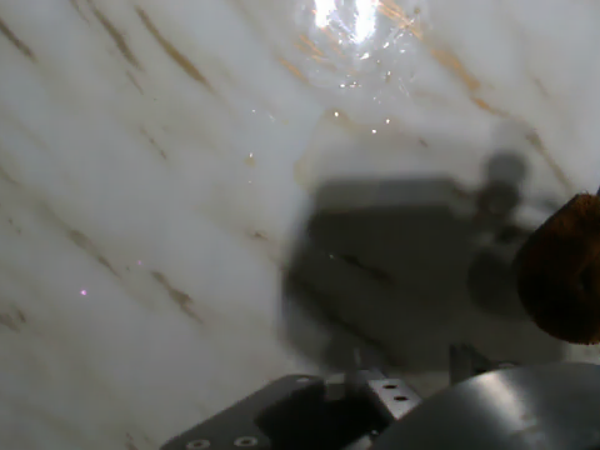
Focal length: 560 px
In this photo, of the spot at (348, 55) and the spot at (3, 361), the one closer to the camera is the spot at (348, 55).
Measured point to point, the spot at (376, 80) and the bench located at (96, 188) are 22.1 centimetres apart.
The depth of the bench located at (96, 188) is 43.0 centimetres.
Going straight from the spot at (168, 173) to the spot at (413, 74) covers 19.1 centimetres.
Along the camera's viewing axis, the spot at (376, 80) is 39.4 centimetres out.
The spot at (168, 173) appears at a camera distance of 42.2 centimetres.
